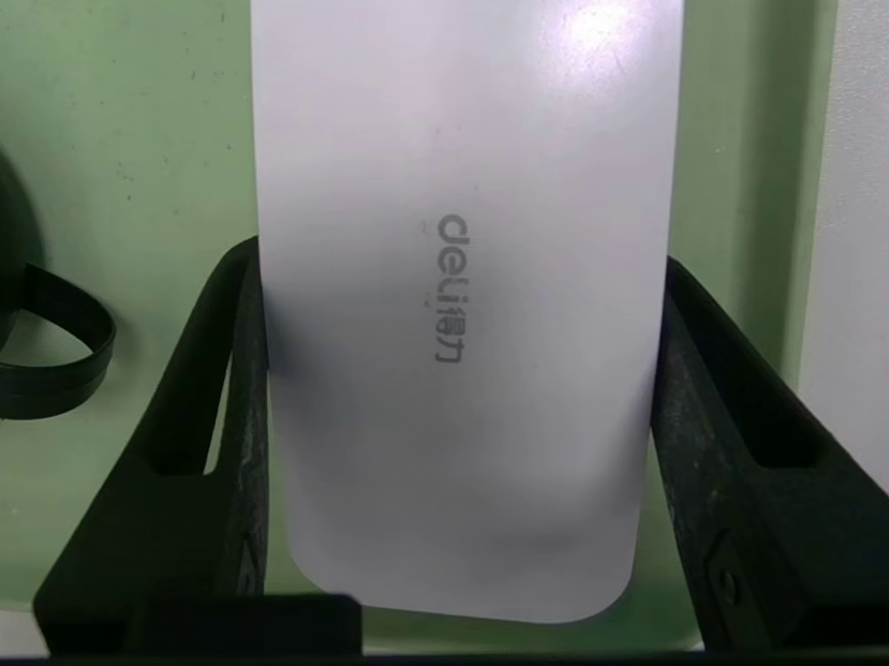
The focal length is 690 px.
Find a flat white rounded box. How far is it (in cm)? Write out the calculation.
Pixel: (467, 162)
Edge pixels: (261, 258), (665, 258)
Apparent size = 665 - 261 = 404 px
Real size: about 5.8 cm
Distance from the camera = focal length * real size / apparent size = 690 * 5.8 / 404 = 9.9 cm
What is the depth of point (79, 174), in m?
0.14
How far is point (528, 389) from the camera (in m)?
0.10
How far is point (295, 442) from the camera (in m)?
0.11
